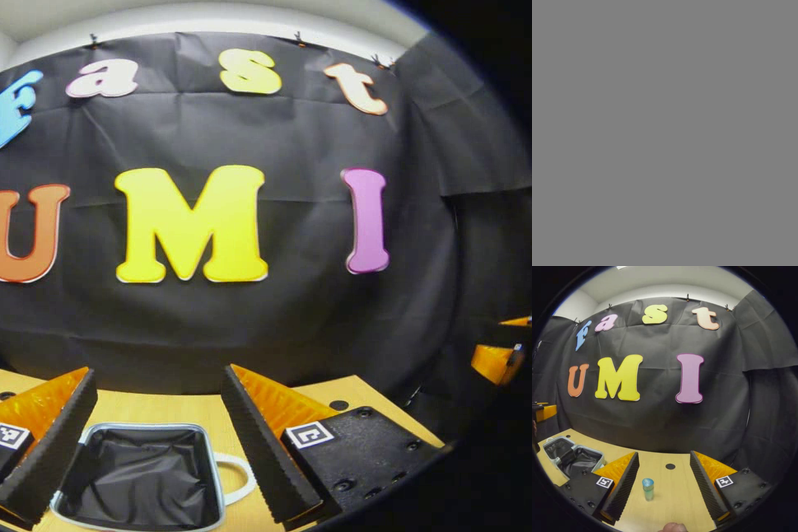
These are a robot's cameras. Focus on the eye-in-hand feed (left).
<question>The spot at pixel (x=44, y=109): less than 16 cm from camera?</question>
<answer>No.</answer>
<question>If I drew a straight line from the spot at pixel (x=152, y=306) to the spot at pixel (x=52, y=108), how long would it be?</question>
<answer>approx 69.0 cm</answer>
<question>Could you estimate how far the spot at pixel (x=228, y=247) is from the camera?</question>
<answer>Roughly 55.0 cm from the viewpoint.</answer>
<question>Work out which of the spot at pixel (x=130, y=226) and the spot at pixel (x=139, y=452) is closer to the camera.</question>
<answer>Pretty sure it's the spot at pixel (x=139, y=452).</answer>
<question>In the actual world, the spot at pixel (x=134, y=258) is how far from the spot at pixel (x=44, y=109)?</question>
<answer>Roughly 58.2 cm.</answer>
<question>How far off is the spot at pixel (x=52, y=108) from whoever took this picture?</question>
<answer>Close to 41.1 cm.</answer>
